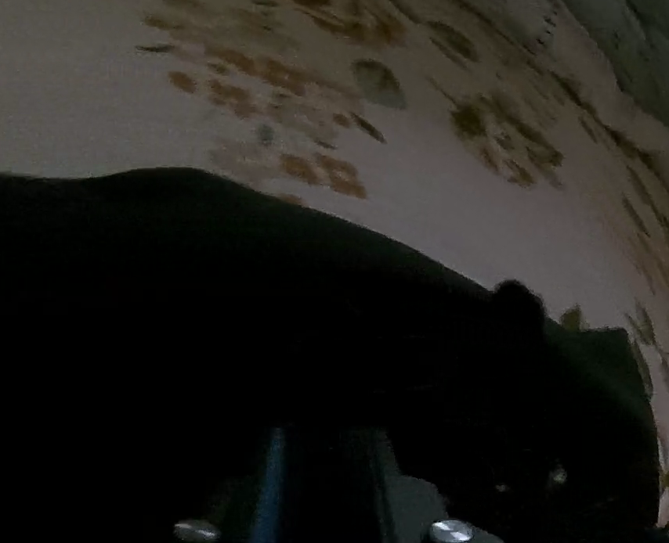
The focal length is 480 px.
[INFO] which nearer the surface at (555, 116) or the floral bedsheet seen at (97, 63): the floral bedsheet seen at (97, 63)
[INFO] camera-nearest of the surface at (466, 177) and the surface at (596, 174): the surface at (466, 177)
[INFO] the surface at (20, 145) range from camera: 15.9 cm
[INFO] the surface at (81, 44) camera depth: 19.6 cm
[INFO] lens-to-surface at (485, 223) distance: 29.8 cm
